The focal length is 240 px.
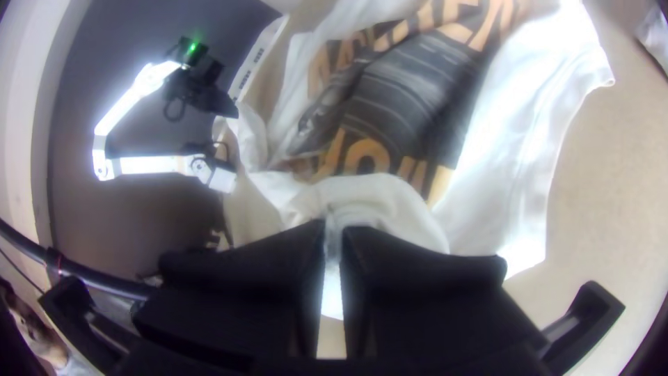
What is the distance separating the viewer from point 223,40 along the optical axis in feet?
4.23

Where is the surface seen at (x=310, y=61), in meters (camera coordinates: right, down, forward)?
(-0.041, -0.170, 0.390)

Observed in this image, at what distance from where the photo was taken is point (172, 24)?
1077 millimetres

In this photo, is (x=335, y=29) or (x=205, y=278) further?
(x=335, y=29)

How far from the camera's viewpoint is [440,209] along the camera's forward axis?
0.627ft

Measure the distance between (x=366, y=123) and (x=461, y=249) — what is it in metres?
0.15

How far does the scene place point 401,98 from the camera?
8.55 inches

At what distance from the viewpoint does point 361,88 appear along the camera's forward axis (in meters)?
0.23

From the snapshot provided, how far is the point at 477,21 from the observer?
164 millimetres

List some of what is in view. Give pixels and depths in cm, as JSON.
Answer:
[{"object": "t-shirt", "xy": [515, 139], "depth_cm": 15.7}]

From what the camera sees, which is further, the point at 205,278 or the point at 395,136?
the point at 395,136

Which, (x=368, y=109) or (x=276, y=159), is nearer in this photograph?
(x=368, y=109)

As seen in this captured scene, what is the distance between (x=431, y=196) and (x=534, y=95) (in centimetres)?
13.0

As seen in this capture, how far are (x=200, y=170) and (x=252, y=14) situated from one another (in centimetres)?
133.1

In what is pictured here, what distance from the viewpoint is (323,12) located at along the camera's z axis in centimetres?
53.5

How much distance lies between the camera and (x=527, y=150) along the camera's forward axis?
0.15 metres

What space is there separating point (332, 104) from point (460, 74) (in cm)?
14.9

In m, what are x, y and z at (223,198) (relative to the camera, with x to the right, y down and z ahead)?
(-0.291, 0.101, 0.575)
